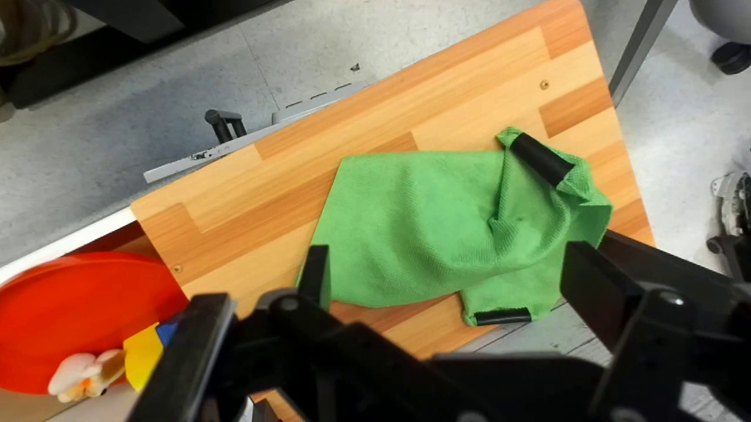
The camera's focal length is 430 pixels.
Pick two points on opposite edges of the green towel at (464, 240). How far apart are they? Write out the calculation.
Real span ≈ 14.4 cm
Edges: (449, 152), (477, 311)
Apparent span = √((477 - 449)² + (311 - 152)²) = 161 px
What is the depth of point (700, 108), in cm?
101.7
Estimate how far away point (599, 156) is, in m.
0.383
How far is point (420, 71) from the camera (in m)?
0.347
